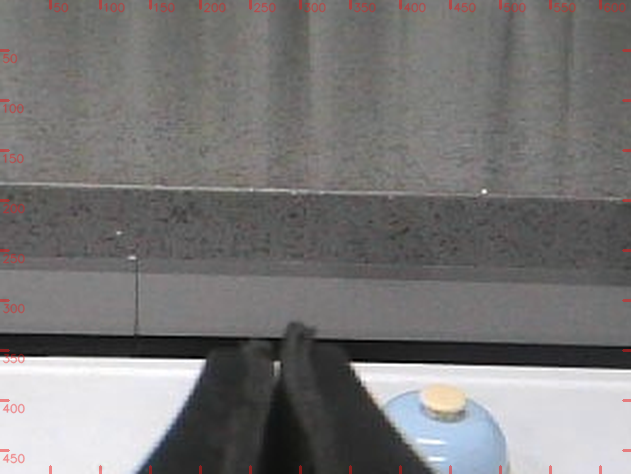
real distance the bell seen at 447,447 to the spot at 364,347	5.3 in
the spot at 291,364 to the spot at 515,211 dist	16.5 in
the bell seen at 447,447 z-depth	17.1 in
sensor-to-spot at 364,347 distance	22.2 in
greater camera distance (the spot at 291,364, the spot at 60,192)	The spot at 60,192
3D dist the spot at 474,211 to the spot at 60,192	8.1 in
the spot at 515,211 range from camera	20.6 in
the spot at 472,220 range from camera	20.7 in
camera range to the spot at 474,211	20.6 in
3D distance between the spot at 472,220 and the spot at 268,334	4.9 in
